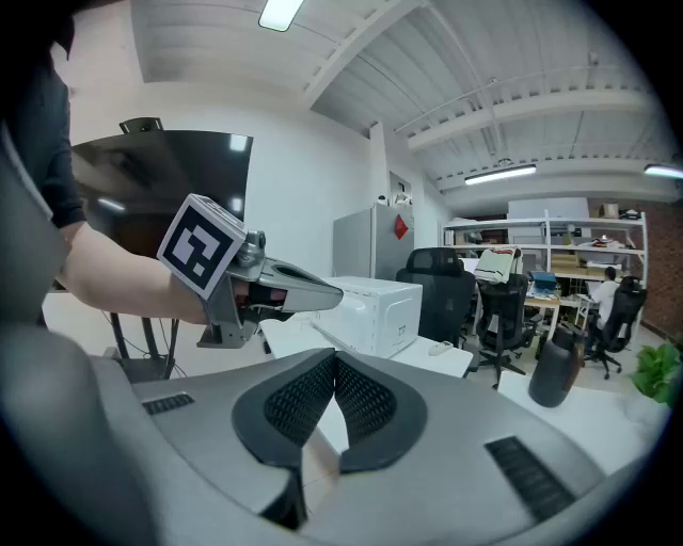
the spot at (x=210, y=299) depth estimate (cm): 12
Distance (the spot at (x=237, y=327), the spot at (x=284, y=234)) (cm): 120
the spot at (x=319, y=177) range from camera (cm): 139
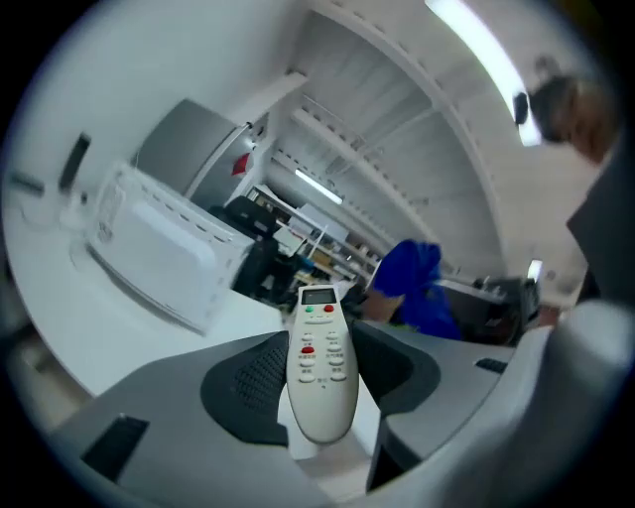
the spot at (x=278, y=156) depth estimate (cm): 315
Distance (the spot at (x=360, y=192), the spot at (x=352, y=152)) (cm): 117
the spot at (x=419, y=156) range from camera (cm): 157
